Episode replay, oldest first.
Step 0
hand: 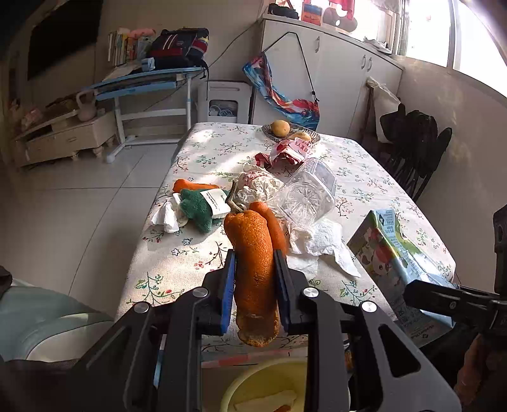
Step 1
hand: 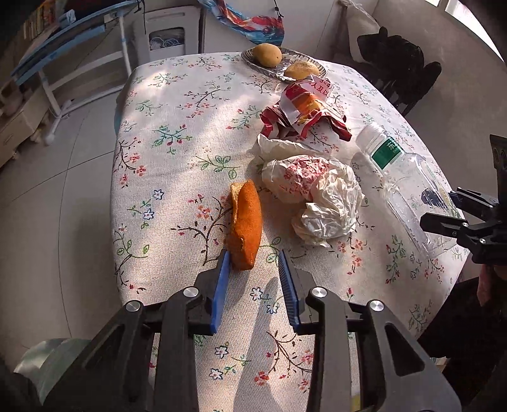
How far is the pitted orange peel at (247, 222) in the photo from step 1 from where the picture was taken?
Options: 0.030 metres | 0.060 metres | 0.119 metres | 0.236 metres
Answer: 0.119 metres
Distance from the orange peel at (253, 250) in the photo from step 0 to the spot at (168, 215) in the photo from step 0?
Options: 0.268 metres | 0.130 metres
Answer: 0.130 metres
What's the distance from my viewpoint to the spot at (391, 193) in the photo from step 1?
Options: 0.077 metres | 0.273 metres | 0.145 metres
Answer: 0.145 metres
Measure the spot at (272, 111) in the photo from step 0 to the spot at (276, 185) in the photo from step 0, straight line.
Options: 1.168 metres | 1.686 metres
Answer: 1.168 metres
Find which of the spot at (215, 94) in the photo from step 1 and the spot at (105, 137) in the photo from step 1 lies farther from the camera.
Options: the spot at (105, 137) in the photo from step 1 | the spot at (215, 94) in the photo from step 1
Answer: the spot at (105, 137) in the photo from step 1
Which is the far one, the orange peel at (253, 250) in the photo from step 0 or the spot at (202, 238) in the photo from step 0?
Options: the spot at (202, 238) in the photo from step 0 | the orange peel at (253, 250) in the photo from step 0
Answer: the spot at (202, 238) in the photo from step 0
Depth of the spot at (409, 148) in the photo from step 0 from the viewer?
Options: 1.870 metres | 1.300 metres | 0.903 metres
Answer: 0.903 metres
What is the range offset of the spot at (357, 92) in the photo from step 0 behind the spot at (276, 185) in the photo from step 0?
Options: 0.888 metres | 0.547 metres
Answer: 0.888 metres
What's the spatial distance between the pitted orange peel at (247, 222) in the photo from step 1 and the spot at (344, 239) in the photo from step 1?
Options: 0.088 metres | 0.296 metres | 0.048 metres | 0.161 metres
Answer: 0.088 metres
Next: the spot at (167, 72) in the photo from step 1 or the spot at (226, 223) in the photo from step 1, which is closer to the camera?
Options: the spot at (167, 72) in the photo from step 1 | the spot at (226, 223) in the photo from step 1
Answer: the spot at (226, 223) in the photo from step 1
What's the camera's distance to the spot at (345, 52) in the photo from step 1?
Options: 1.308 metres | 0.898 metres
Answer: 0.898 metres
